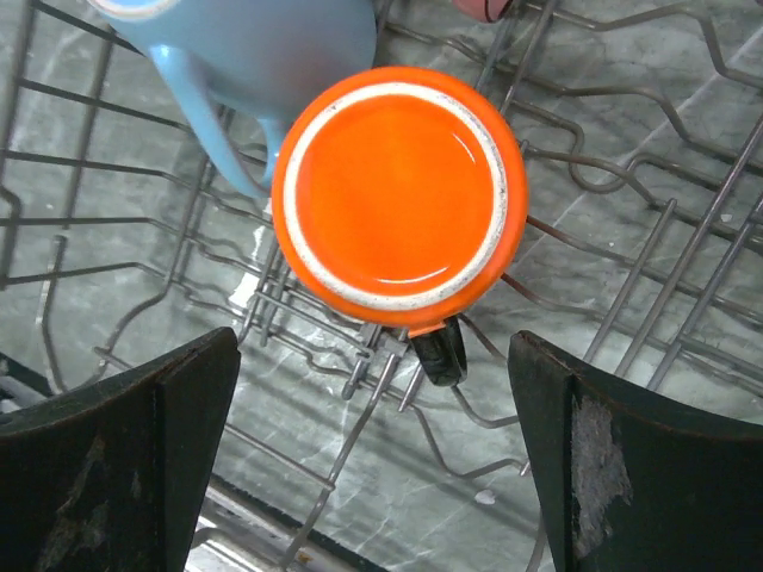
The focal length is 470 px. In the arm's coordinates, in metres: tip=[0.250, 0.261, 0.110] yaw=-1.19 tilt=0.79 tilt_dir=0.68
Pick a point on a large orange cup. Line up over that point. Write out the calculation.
Large orange cup: at (397, 194)
Where the gripper would land: (384, 332)
Error right in the image: about 0.004 m
Error up in the image: about 0.044 m
Image right, in the arm's axes = (cos(yaw), sin(yaw)) = (cos(-1.19), sin(-1.19)) = (0.372, -0.928)
Image up, in the arm's axes = (-sin(yaw), cos(yaw)) = (0.928, 0.372)
Move = error right * image right + error up * image up = 0.004 * (0.372, -0.928) + 0.044 * (0.928, 0.372) = (0.042, 0.013) m
Target = tip + move = (0.250, 0.261) + (0.042, 0.013) = (0.292, 0.274) m
Distance to move = sqrt(0.042^2 + 0.013^2) = 0.044 m
Already lined up (within 0.02 m)? 0.044 >= 0.02, so no
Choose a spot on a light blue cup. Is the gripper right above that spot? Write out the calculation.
Light blue cup: at (256, 48)
Where the gripper would land: (384, 332)
Error right in the image: about -0.050 m
Error up in the image: about 0.095 m
Image right, in the arm's axes = (cos(yaw), sin(yaw)) = (cos(-1.19), sin(-1.19)) = (0.372, -0.928)
Image up, in the arm's axes = (-sin(yaw), cos(yaw)) = (0.928, 0.372)
Move = error right * image right + error up * image up = -0.050 * (0.372, -0.928) + 0.095 * (0.928, 0.372) = (0.070, 0.082) m
Target = tip + move = (0.250, 0.261) + (0.070, 0.082) = (0.320, 0.343) m
Distance to move = sqrt(0.070^2 + 0.082^2) = 0.108 m
Lined up (within 0.02 m)? 0.108 >= 0.02, so no
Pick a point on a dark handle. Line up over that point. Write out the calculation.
Dark handle: at (441, 354)
Where the gripper would land: (384, 332)
Error right in the image: about 0.016 m
Error up in the image: about -0.012 m
Image right, in the arm's axes = (cos(yaw), sin(yaw)) = (cos(-1.19), sin(-1.19)) = (0.372, -0.928)
Image up, in the arm's axes = (-sin(yaw), cos(yaw)) = (0.928, 0.372)
Move = error right * image right + error up * image up = 0.016 * (0.372, -0.928) + (-0.012) * (0.928, 0.372) = (-0.005, -0.019) m
Target = tip + move = (0.250, 0.261) + (-0.005, -0.019) = (0.245, 0.242) m
Distance to move = sqrt((-0.005)^2 + (-0.019)^2) = 0.01965 m
Already lined up (within 0.02 m)? 0.01965 < 0.02, so yes
